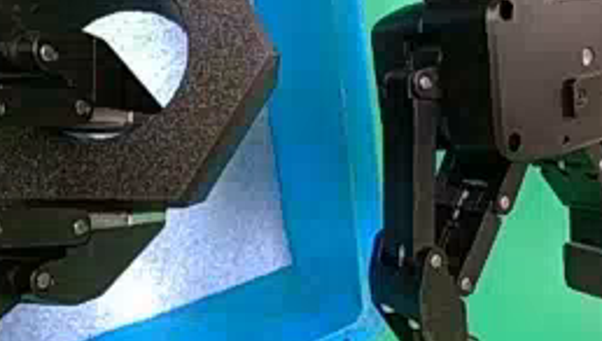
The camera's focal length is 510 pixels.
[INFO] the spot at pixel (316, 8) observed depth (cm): 27
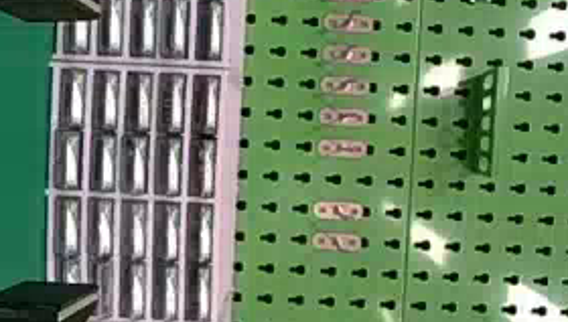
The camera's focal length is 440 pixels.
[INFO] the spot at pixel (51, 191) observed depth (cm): 56
